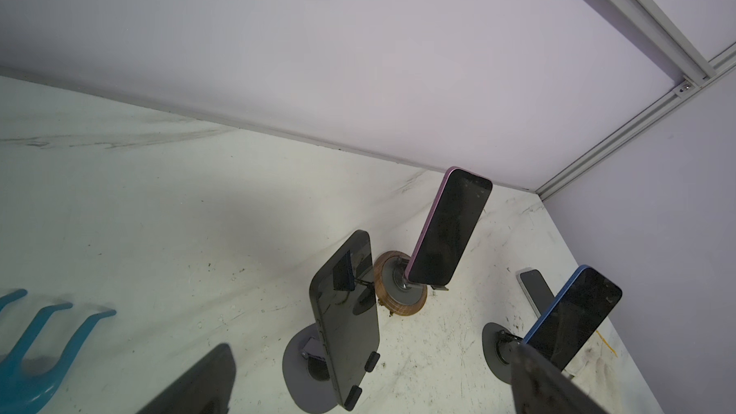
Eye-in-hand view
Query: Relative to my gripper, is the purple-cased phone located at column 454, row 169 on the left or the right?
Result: right
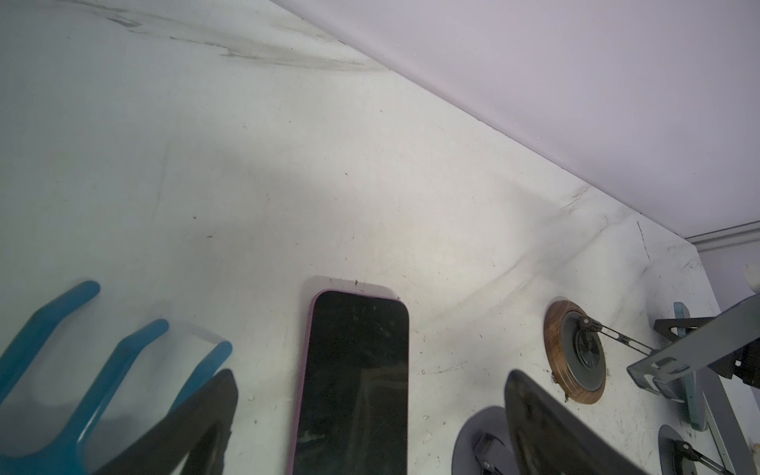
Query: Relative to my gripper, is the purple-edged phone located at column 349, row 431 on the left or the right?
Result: left
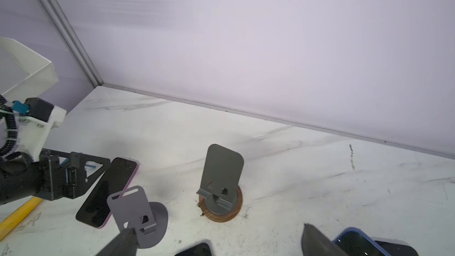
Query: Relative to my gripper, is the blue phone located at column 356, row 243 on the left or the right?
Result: right
